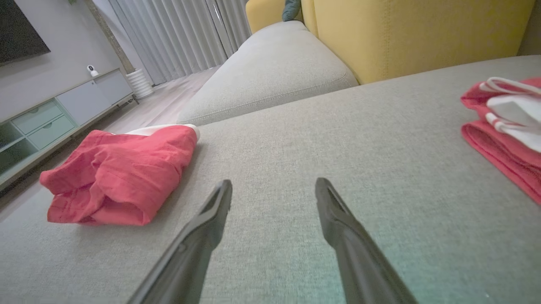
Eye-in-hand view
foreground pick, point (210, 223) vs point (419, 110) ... point (210, 223)
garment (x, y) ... (118, 173)
